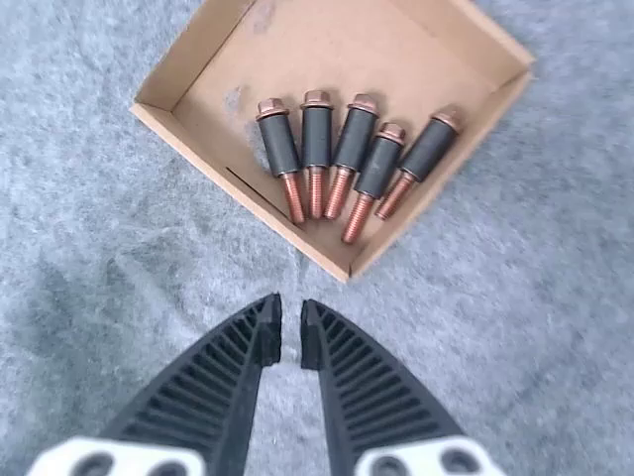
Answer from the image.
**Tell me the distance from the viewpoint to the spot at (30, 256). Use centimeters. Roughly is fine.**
approx. 29 cm

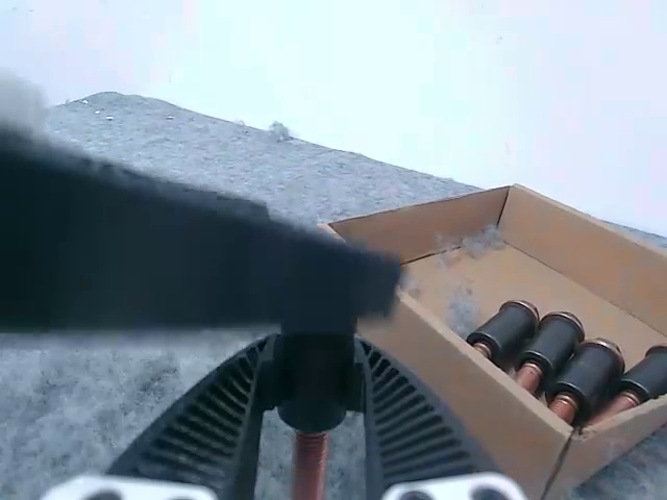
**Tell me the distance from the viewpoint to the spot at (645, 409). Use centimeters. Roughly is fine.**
approx. 16 cm

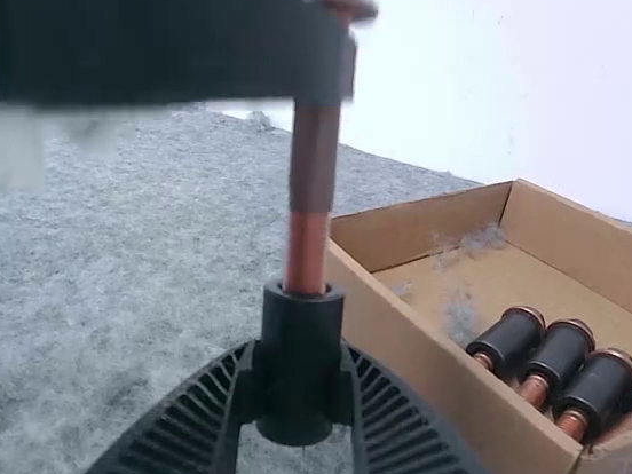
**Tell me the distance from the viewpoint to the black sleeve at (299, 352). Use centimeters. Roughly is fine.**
approx. 12 cm

